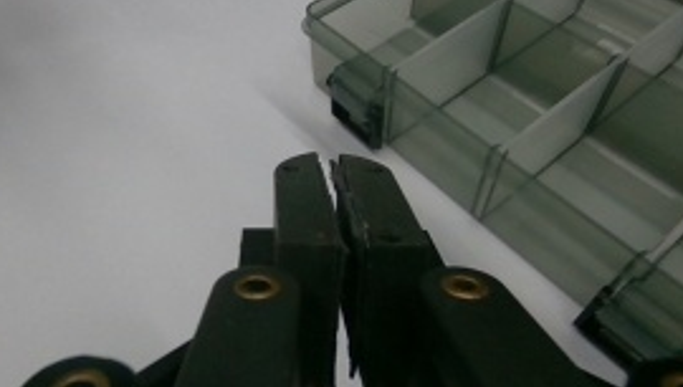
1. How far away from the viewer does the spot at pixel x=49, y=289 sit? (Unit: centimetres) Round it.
19
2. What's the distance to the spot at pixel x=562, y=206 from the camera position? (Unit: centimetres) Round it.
16
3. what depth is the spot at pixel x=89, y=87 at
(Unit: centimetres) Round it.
25
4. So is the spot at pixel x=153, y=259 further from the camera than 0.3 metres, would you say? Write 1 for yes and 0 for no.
0
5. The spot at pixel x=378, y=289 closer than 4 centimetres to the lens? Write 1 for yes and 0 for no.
0
